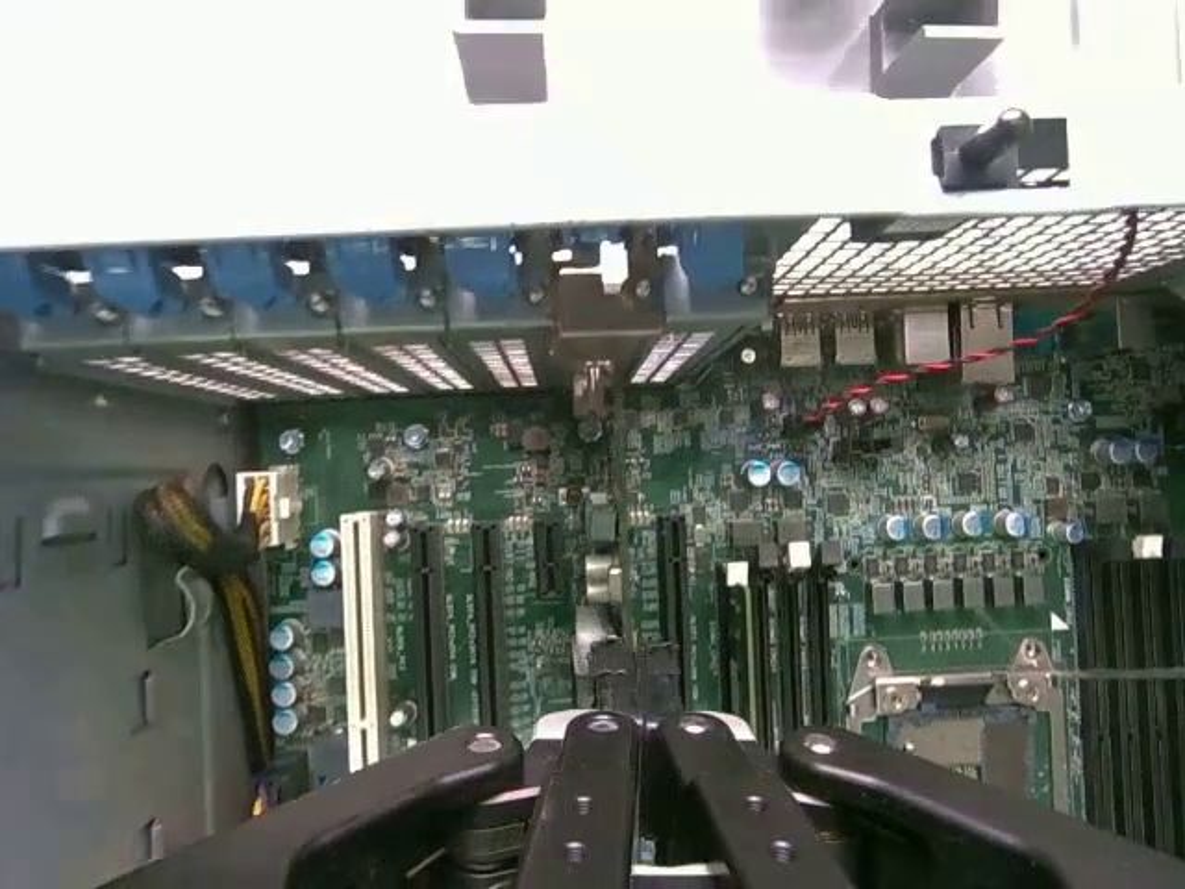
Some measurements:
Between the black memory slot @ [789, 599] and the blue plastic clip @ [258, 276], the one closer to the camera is the blue plastic clip.
